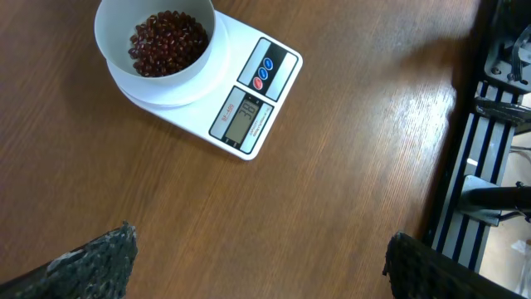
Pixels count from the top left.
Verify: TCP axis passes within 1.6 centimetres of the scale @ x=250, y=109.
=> no
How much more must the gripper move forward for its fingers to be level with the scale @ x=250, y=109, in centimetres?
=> ~24.4 centimetres
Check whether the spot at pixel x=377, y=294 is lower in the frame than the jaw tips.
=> yes
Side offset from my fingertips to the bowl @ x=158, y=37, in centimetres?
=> 12.2 centimetres left
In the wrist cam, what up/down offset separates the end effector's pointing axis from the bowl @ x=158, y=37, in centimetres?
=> 5.3 centimetres up
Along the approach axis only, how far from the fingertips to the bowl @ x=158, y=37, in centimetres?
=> ~25.9 centimetres
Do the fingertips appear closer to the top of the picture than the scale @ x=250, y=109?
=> no
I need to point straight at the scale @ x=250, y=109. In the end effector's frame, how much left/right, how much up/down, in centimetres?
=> 1.9 centimetres left, 2.7 centimetres down
